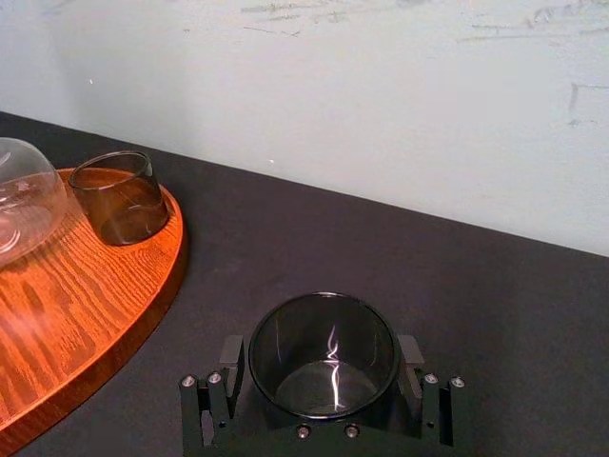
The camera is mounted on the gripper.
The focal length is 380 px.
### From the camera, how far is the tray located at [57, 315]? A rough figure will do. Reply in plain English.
The camera sees the tray located at [57, 315] at a depth of 271 millimeters.

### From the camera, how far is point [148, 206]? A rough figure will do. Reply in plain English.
The camera sees point [148, 206] at a depth of 328 millimeters.

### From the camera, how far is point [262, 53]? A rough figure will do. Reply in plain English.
The camera sees point [262, 53] at a depth of 354 millimeters.

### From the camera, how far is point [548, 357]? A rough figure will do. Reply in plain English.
The camera sees point [548, 357] at a depth of 224 millimeters.

